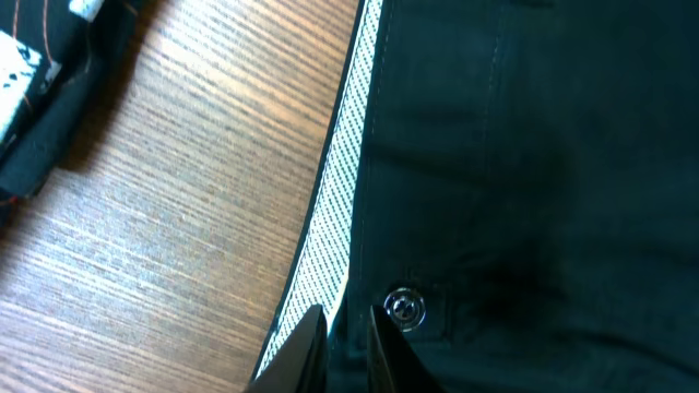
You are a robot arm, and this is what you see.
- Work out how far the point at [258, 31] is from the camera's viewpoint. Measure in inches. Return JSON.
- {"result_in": 4.4}
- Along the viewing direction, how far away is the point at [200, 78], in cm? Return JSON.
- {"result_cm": 11.4}
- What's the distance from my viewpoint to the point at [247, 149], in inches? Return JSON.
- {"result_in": 4.7}
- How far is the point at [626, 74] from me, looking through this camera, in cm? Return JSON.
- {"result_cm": 11.6}
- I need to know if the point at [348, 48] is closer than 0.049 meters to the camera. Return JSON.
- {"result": false}
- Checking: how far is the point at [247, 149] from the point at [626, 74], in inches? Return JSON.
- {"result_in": 5.1}
